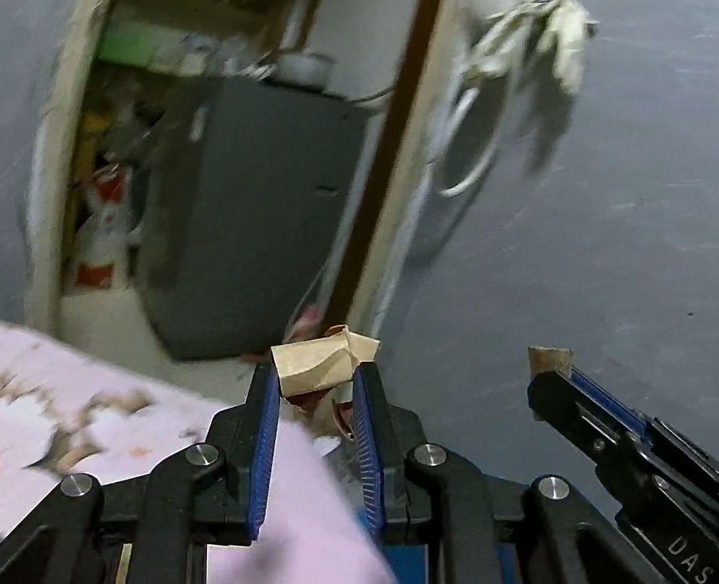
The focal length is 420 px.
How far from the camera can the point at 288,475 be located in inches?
13.43

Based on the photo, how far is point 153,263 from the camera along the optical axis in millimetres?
1246

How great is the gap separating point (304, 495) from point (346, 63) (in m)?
1.418

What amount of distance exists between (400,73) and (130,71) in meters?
1.161

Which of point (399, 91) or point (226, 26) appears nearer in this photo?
point (399, 91)

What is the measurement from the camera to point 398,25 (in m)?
1.126

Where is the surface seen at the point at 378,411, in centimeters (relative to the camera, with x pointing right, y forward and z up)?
(0.5, 10.1, -3.0)

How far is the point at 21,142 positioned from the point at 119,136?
1.000m

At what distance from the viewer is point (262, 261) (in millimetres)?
1187

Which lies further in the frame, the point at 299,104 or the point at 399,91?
the point at 299,104

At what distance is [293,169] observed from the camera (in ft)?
3.667

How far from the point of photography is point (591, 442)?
127mm

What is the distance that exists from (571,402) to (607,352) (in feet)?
2.109

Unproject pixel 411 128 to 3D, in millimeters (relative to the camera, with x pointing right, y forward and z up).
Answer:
(121, 865, 357)

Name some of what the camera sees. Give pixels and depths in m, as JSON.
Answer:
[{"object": "crumpled brown paper scrap", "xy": [320, 363], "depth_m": 0.149}, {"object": "pink floral table", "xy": [73, 464], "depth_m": 0.228}]

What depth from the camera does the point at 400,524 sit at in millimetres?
68

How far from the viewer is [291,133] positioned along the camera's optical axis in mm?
1059

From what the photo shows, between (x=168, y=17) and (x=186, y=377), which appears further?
(x=168, y=17)
